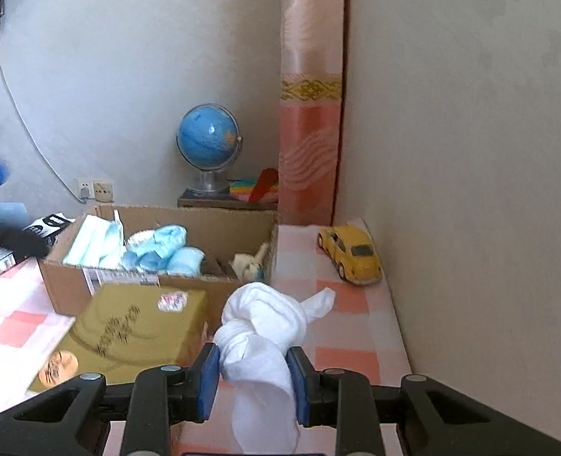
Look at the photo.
Distance of the surface at (496, 50) relative to the surface at (496, 310)? Use inches.
About 6.2 inches
which one is more distant the surface at (327, 404) or the surface at (306, 117)
The surface at (306, 117)
I'd like to know how much farther the surface at (108, 134) is than the surface at (496, 310) from where the camera is. Use inches.
About 43.9 inches
Does the camera see the surface at (467, 45) at a greater distance than the surface at (496, 50)? (Y/N)
Y
From the camera, how far is the surface at (548, 90)? Use inches.
About 5.4 inches
How far do you reckon the surface at (548, 90) is from the surface at (306, 117)? Use inches.
About 29.5 inches
Estimate the distance that separates the surface at (108, 134) and the surface at (327, 404). Use inches.
About 56.8 inches
